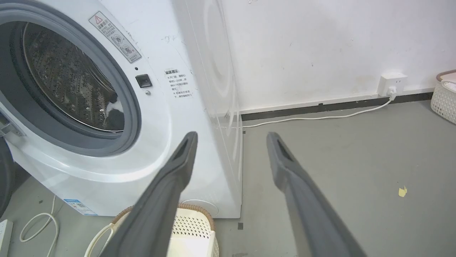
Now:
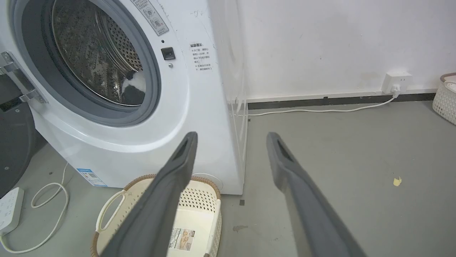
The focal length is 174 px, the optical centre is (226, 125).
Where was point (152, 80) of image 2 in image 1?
[130, 109]
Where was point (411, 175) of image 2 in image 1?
[416, 183]
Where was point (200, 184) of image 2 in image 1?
[193, 212]
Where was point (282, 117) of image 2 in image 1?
[277, 127]
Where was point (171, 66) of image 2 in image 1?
[148, 94]
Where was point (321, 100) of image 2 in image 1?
[317, 107]
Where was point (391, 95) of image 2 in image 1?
[387, 98]
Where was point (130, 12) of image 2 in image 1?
[97, 40]
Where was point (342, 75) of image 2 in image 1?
[336, 80]
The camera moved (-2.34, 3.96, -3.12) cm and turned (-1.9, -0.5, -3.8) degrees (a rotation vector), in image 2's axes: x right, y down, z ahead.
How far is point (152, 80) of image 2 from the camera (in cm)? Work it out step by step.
Match in image 1: (130, 109)
Lens distortion: small
Without the rotation = (130, 109) rotated by (1.9, 0.5, 3.8) degrees = (133, 97)
Shift in x = 133 - 152 = -19 px
Pixels from centre = 133 - 226 = -93 px
Depth = (focal length * move right - pixels from centre * move ahead) / shift = (174 * (-2.34) - (-93) * (-3.12)) / (-19) = (-407.16 - 290.16) / (-19) = -697.32 / (-19) = 36.7 cm
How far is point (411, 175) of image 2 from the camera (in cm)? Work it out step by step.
Match in image 1: (416, 183)
Lens distortion: too large to triangulate
Depth ≈ 54.4 cm
